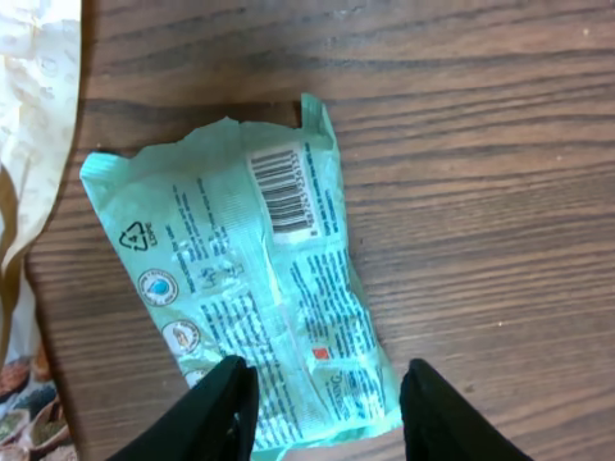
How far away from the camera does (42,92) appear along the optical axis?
12.2 cm

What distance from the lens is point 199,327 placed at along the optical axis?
0.451 ft

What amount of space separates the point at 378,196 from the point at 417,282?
40 mm

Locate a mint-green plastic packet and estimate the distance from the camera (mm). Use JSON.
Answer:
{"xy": [253, 282], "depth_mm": 132}

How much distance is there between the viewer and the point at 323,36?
0.131 m

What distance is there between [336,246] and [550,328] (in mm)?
117

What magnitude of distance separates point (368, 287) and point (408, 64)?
8.3 centimetres

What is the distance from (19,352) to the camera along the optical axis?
0.142m

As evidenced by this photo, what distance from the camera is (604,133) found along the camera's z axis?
149mm

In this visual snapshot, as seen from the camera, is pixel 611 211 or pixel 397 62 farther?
pixel 611 211

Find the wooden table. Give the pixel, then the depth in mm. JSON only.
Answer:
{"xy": [528, 258], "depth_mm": 165}

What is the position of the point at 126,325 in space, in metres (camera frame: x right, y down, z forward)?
(-0.070, 0.037, 0.162)

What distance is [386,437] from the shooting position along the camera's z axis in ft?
0.634

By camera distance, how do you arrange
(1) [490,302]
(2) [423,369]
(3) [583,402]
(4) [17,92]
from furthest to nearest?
(3) [583,402]
(1) [490,302]
(4) [17,92]
(2) [423,369]

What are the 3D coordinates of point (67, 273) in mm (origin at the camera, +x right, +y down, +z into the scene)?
(-87, 16, 153)

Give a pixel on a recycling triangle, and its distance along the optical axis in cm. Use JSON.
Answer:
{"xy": [133, 233], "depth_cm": 12.6}

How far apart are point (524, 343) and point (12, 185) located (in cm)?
20.2

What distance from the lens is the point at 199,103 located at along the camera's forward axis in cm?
13.6

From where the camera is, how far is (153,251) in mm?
127

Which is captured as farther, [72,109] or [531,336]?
[531,336]
